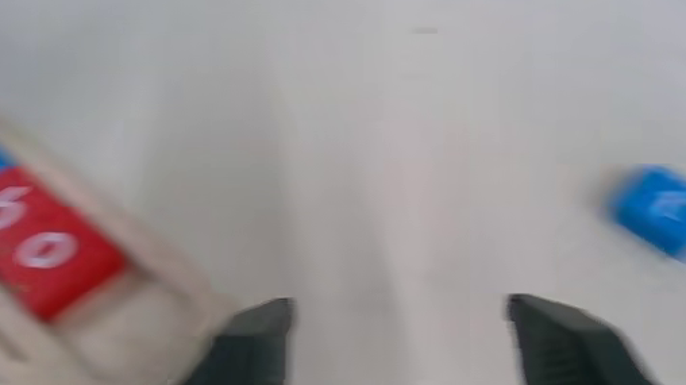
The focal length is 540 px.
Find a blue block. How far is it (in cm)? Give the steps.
Position in the image: (661, 207)
Edges: (646, 239), (684, 178)
Span in the image = √((684 − 646)² + (239 − 178)²) = 72 px
Real span ≈ 2.7 cm
Distance from the camera = focal length × real span ÷ span in the image = 540 × 2.7 ÷ 72 = 20.2 cm
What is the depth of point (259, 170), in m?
0.21
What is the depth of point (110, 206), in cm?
18.9
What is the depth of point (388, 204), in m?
0.21
